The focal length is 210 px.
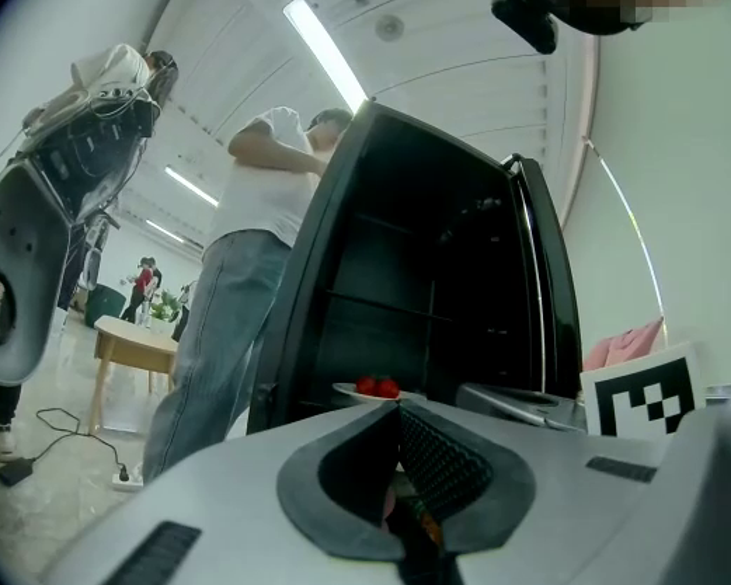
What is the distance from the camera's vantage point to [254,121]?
479 millimetres

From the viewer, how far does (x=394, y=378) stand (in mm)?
491

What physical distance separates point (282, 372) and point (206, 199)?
14.116 ft

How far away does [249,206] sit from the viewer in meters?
0.456

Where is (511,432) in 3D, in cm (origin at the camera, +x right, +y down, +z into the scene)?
(5.2, 5.2, 5.7)

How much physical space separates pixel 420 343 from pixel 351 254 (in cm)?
29.5

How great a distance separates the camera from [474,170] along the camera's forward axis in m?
0.375

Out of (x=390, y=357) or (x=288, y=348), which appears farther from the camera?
(x=390, y=357)

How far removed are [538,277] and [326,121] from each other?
3.137 feet

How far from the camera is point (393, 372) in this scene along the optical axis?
49.5 cm

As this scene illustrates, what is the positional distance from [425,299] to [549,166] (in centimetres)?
254.1

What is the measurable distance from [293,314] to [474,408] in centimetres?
18.8

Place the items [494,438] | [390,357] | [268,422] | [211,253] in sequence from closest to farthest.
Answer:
[494,438]
[268,422]
[211,253]
[390,357]

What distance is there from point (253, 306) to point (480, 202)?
49.6cm

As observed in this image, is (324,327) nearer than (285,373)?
No

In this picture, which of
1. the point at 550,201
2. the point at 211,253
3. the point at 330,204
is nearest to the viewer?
the point at 330,204

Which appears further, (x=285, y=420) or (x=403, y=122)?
(x=403, y=122)

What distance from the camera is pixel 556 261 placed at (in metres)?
0.251

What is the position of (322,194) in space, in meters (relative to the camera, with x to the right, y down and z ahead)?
(-0.053, -0.115, 0.240)

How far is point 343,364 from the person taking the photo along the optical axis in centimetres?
47.7

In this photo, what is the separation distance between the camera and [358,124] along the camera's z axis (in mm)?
295

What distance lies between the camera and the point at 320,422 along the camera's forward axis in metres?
0.086

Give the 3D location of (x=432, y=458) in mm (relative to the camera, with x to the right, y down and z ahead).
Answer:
(26, 68, 70)
